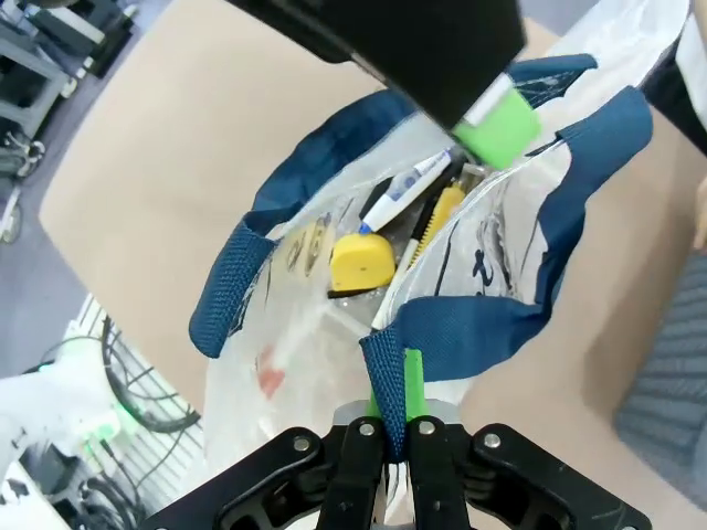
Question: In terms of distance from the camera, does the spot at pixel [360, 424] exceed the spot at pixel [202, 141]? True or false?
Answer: False.

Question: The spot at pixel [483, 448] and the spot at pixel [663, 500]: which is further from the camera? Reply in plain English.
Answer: Farther: the spot at pixel [663, 500]

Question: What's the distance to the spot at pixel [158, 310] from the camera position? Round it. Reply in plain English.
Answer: The camera is 17 inches from the spot at pixel [158, 310].

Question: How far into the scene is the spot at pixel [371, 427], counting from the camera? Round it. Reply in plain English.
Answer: The camera is 4 inches from the spot at pixel [371, 427].

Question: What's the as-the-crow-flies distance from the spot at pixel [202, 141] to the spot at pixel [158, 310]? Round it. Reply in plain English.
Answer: About 8 inches.

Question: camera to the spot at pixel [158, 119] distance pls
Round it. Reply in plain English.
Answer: I'd say 18 inches.

